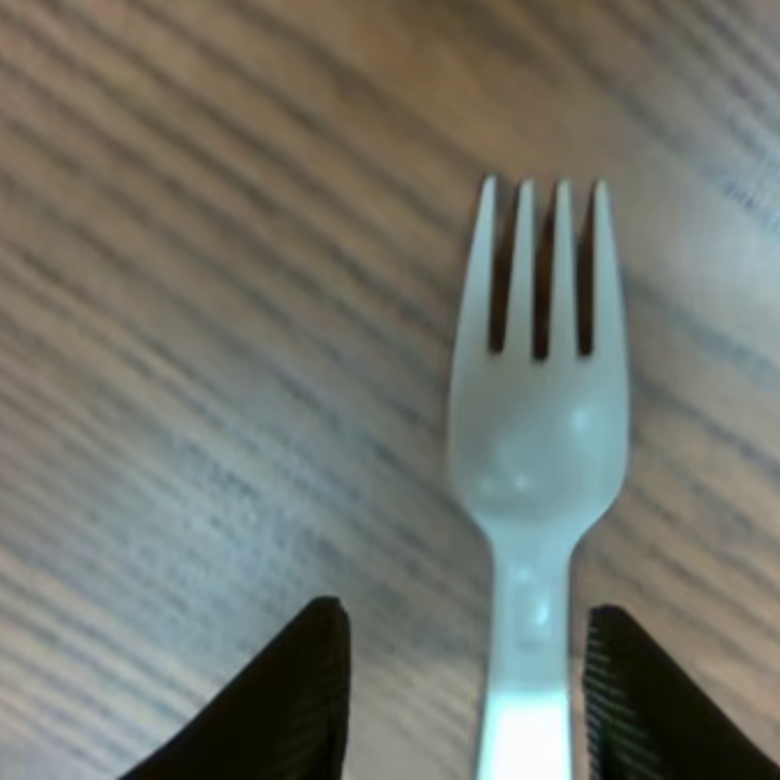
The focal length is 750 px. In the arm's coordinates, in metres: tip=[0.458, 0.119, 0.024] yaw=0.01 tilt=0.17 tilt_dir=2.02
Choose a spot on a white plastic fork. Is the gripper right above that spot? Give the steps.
White plastic fork: at (538, 411)
Where the gripper would land: (478, 521)
Error right in the picture ~ 0.009 m
Error up in the picture ~ 0.020 m
Picture right, in the arm's axes = (cos(yaw), sin(yaw)) = (cos(0.01), sin(0.01)) = (1.000, 0.010)
Picture up, in the arm's axes = (-sin(yaw), cos(yaw)) = (-0.010, 1.000)
Move = error right * picture right + error up * picture up = 0.009 * (1.000, 0.010) + 0.020 * (-0.010, 1.000) = (0.009, 0.020) m
Target = tip + move = (0.458, 0.119) + (0.009, 0.020) = (0.467, 0.139) m
Distance to move = sqrt(0.009**2 + 0.020**2) = 0.022 m
Lined up (within 0.02 m)? 0.022 >= 0.02, so no
